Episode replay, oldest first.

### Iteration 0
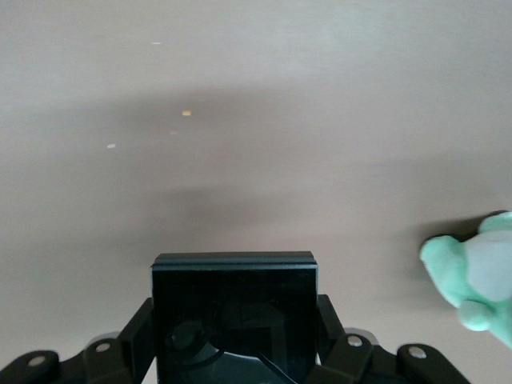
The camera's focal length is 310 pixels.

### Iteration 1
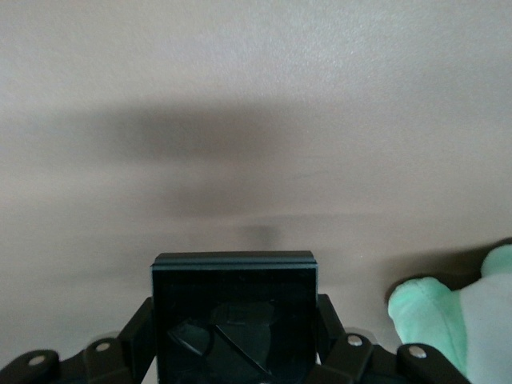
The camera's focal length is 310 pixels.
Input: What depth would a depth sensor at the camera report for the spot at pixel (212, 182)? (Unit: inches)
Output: 6.8 inches
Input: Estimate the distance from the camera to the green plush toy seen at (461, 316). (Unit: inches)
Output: 6.0 inches
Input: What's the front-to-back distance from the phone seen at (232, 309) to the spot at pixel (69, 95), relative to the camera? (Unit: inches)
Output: 0.9 inches
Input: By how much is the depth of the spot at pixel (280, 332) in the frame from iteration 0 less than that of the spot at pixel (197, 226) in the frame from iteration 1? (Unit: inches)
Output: 1.7 inches
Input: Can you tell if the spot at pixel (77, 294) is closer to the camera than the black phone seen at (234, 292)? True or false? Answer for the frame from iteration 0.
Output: False
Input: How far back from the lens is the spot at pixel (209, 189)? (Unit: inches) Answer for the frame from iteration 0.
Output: 12.2 inches
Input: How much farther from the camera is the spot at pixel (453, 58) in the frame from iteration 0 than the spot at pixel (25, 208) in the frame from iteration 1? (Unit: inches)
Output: 3.3 inches
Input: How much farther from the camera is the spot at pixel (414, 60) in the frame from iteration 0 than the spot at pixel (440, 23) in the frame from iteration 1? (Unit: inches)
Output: 4.5 inches
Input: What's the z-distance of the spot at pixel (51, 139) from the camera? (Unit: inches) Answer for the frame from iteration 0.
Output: 11.6 inches
